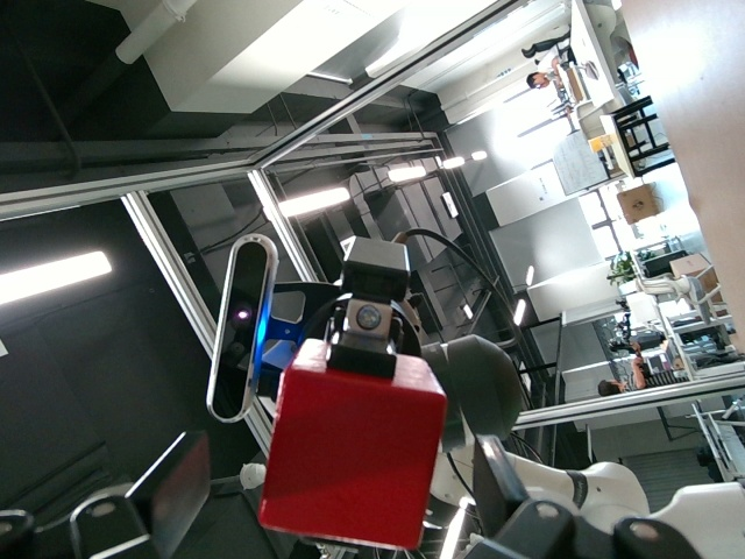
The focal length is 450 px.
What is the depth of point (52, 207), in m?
0.982
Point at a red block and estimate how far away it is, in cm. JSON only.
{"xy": [355, 439], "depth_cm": 14.0}
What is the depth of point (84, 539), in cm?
9.6
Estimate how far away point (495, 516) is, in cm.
12.1
